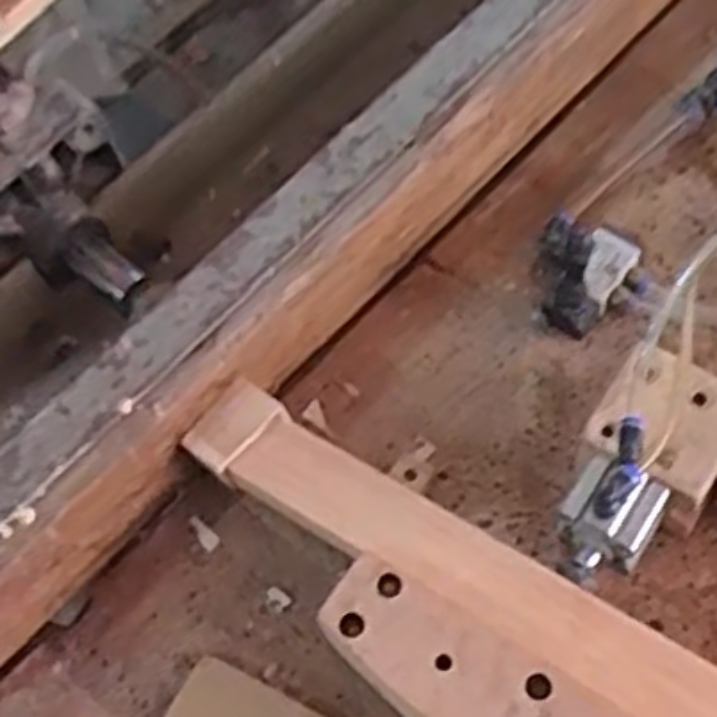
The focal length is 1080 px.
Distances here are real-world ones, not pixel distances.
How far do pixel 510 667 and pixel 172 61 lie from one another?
1356 millimetres

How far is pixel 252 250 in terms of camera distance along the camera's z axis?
2.260ft

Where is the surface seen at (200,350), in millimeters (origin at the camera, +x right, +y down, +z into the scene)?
(-93, -3, 672)

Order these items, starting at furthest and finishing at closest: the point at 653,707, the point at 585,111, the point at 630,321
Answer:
the point at 585,111
the point at 630,321
the point at 653,707

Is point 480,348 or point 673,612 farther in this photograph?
point 480,348

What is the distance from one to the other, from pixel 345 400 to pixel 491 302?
12.3 centimetres

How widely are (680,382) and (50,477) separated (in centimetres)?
37.3

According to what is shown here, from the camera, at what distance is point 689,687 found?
0.565m

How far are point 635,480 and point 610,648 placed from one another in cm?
9.7

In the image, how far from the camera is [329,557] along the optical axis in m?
0.682

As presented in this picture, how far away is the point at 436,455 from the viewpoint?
71.1 cm

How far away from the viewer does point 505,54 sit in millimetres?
748

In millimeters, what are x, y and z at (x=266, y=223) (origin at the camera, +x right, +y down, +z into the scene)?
(-54, -80, 698)

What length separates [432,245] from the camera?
0.789 metres

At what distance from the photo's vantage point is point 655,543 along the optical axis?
2.165ft

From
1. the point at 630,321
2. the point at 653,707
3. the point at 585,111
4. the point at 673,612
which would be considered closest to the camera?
the point at 653,707

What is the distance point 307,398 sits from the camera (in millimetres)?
738

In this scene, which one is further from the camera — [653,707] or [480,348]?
[480,348]

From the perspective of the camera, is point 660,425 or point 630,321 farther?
point 630,321

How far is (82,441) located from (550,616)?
0.288m

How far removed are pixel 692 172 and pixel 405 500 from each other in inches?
13.35

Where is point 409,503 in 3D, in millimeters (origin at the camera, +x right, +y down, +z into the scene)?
(31, 89, 655)

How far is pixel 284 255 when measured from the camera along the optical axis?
0.691 m
